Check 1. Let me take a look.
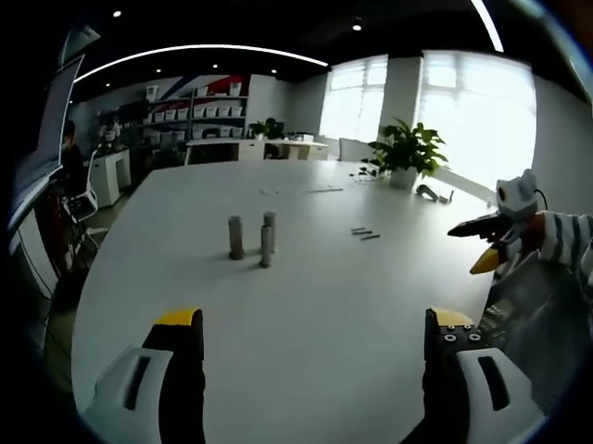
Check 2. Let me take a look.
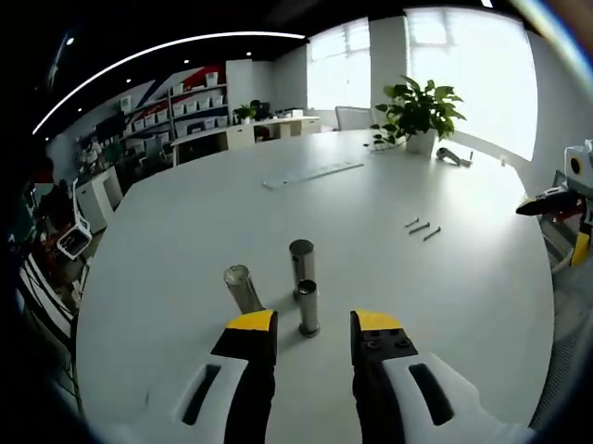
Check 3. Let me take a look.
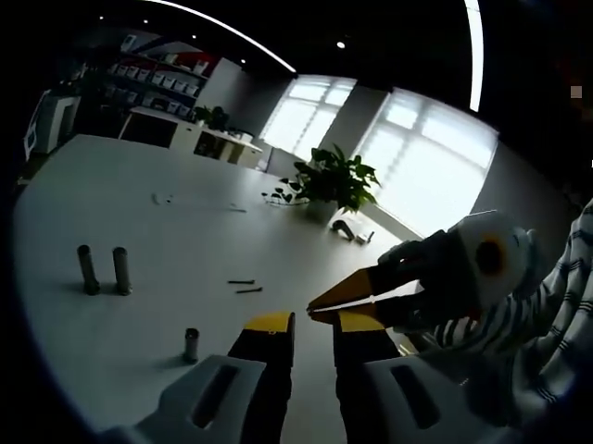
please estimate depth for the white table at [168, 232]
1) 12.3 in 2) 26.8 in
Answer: 1
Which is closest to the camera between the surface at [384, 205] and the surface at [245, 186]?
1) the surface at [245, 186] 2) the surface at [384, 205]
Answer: 1
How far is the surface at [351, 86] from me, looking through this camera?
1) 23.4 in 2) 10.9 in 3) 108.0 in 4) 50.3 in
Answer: 3
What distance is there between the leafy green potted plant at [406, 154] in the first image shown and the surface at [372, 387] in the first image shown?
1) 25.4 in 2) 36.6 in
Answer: 2
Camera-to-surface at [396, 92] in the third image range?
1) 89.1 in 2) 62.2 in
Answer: 1
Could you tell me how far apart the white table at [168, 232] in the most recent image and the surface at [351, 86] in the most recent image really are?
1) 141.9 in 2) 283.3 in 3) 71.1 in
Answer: 1
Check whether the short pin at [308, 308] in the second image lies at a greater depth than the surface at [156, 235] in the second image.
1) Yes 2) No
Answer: 2
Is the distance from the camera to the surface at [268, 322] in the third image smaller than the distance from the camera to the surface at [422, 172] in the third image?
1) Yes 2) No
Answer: 1
